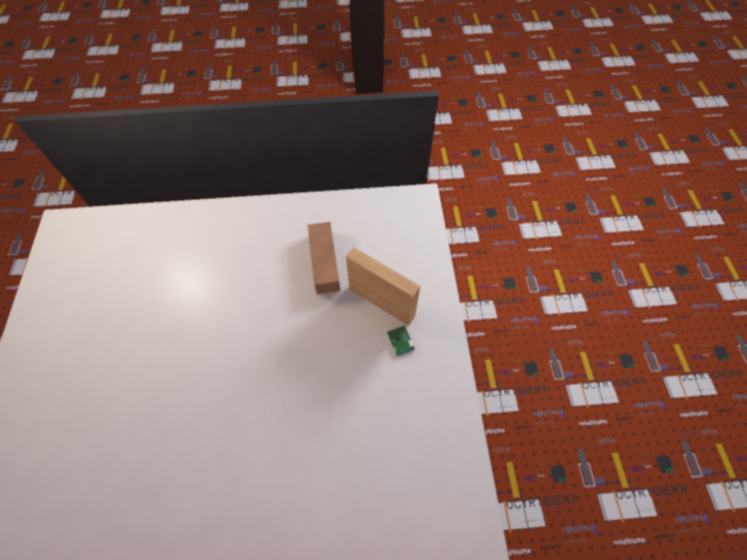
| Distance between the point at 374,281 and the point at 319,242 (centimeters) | 21.0 |
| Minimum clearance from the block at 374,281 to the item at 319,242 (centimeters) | 2.1 |
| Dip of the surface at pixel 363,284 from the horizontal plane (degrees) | 90 |
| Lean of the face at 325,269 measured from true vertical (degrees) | 90 |
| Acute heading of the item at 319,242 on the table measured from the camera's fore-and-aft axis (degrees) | 9 |
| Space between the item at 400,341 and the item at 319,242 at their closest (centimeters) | 15.5 |
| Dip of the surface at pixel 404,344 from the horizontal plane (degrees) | 1 |
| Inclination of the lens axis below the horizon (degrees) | 61 |
